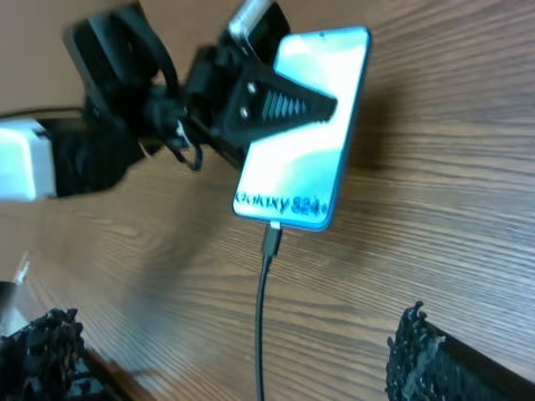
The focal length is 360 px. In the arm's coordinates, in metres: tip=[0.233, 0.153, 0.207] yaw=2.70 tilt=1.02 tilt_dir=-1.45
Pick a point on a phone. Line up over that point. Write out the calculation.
Phone: pixel (292, 172)
Spot straight below the gripper: (447, 338)
Offset right in the picture ~ -0.055 m
Offset up in the picture ~ 0.107 m
Picture right, in the arm's axes = (cos(yaw), sin(yaw)) = (cos(2.70), sin(2.70)) = (-0.904, 0.427)
Picture up, in the arm's axes = (-sin(yaw), cos(yaw)) = (-0.427, -0.904)
Move = offset right * picture right + offset up * picture up = -0.055 * (-0.904, 0.427) + 0.107 * (-0.427, -0.904) = (0.004, -0.120) m
Target = tip + move = (0.233, 0.153) + (0.004, -0.120) = (0.237, 0.033) m
Length of the move = sqrt(0.004**2 + (-0.120)**2) = 0.120 m
Lined up before moving (within 0.02 m)? 0.120 >= 0.02, so no
